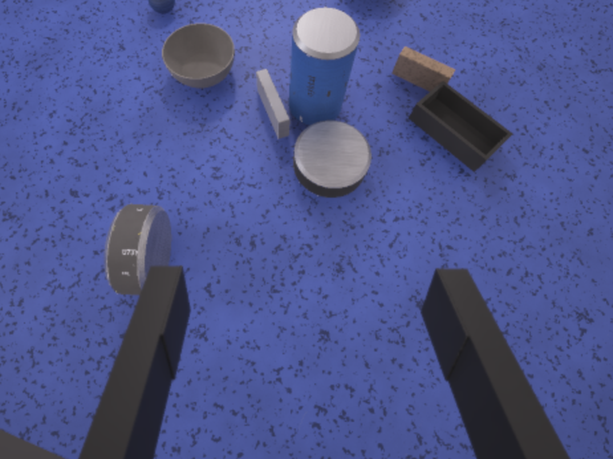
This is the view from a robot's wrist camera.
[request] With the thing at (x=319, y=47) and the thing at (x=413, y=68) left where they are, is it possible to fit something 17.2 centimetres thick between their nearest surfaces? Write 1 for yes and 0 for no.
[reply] 0
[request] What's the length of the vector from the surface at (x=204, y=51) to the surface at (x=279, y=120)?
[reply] 16.3 centimetres
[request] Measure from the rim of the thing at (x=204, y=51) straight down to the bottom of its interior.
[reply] 3.5 centimetres
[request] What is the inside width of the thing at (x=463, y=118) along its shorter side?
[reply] 4.2 centimetres
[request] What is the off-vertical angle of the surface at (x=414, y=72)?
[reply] 0 deg
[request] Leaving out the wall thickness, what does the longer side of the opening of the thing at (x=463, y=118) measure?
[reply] 9.2 centimetres
